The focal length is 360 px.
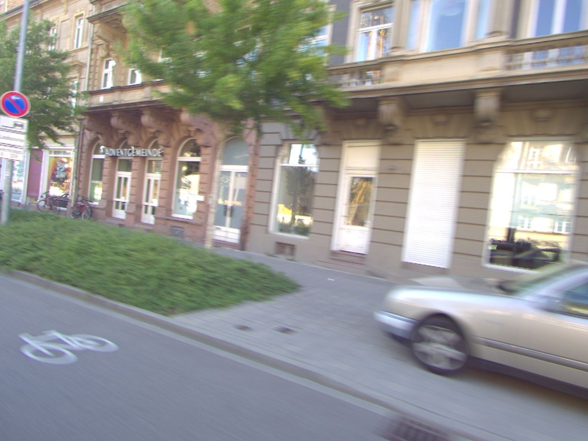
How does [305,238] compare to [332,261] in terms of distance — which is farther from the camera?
[305,238]

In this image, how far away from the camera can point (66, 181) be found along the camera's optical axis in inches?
800

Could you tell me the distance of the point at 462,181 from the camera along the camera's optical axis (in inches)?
370

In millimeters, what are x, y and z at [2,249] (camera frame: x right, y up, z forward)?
(-5581, -538, 6840)

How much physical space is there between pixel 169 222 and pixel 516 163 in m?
12.4

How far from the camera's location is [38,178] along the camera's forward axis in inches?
865

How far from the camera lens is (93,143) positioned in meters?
18.9

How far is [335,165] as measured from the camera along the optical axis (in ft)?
37.0

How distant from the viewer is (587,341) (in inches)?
130

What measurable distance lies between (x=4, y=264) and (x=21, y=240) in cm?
69

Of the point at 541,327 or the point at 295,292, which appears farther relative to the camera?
the point at 295,292

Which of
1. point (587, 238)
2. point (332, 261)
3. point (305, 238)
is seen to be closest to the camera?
point (587, 238)

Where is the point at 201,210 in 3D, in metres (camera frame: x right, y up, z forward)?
(-3.66, 0.38, 14.23)

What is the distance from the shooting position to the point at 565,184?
864 centimetres

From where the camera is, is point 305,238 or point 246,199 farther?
point 246,199

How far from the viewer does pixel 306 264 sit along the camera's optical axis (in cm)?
1114

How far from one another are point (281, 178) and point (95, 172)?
12.2m

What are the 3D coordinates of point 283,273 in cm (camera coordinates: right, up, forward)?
(-24, -118, 832)

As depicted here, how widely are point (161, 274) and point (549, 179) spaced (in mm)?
8941

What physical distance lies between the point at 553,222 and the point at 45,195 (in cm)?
2422

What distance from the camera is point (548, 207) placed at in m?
8.75

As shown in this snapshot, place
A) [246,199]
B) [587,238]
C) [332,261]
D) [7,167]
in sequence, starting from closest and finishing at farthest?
[587,238] → [332,261] → [246,199] → [7,167]

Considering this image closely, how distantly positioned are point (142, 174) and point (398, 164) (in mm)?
11721
